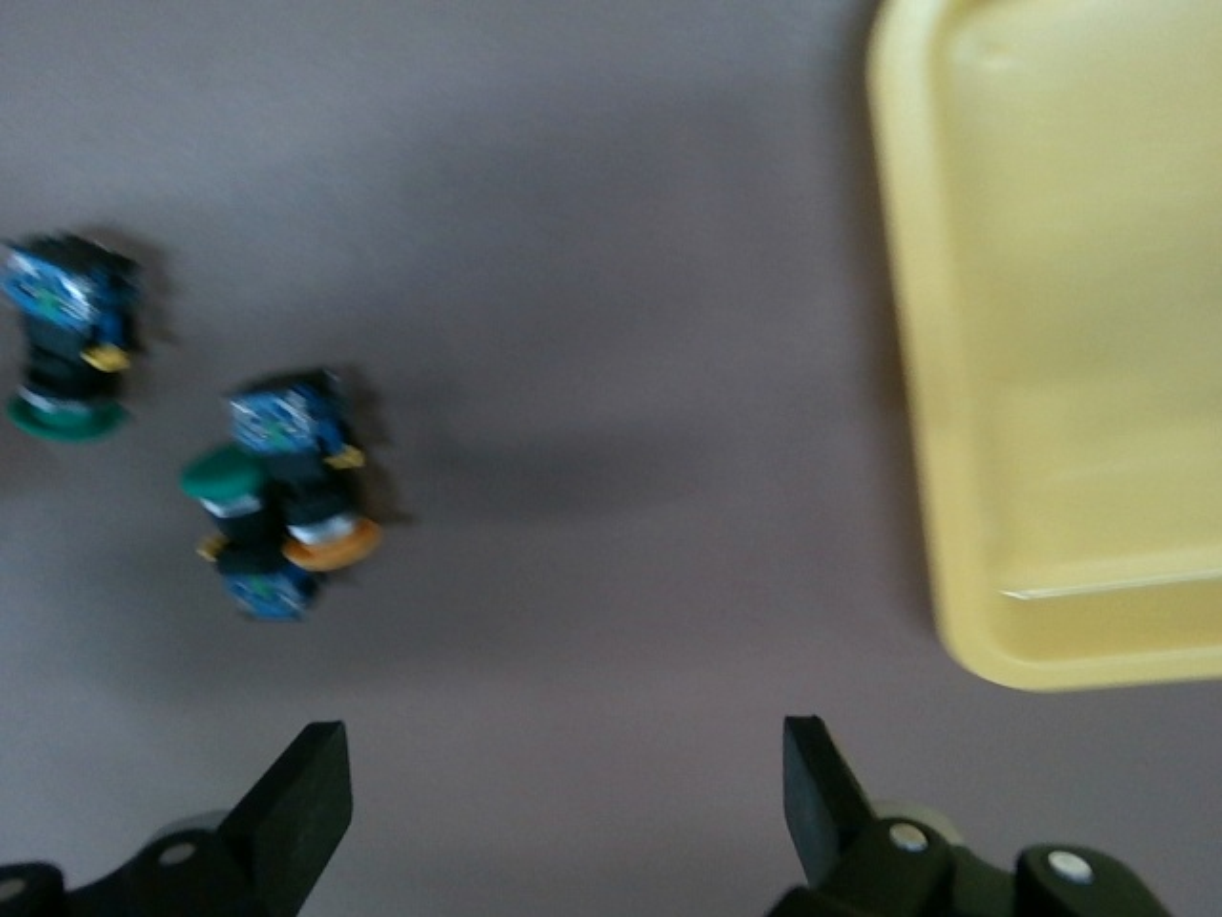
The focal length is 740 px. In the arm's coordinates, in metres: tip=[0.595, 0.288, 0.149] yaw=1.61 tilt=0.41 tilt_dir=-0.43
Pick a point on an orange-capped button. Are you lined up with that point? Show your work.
Orange-capped button: at (327, 553)
Where the gripper would land: (657, 439)
Gap right in the picture ≈ -0.135 m
Gap up in the picture ≈ -0.049 m
Picture right, in the arm's axes = (cos(yaw), sin(yaw)) = (cos(1.61), sin(1.61)) = (-0.039, 0.999)
Picture up, in the arm's axes = (-sin(yaw), cos(yaw)) = (-0.999, -0.039)
Move = gap right × picture right + gap up × picture up = -0.135 × (-0.039, 0.999) + (-0.049) × (-0.999, -0.039) = (0.054, -0.133) m
Target = tip + move = (0.595, 0.288) + (0.054, -0.133) = (0.649, 0.155) m
Length of the move = √(0.054² + (-0.133)²) = 0.144 m
Lined up (within 0.02 m)? 0.144 ≥ 0.02, so no
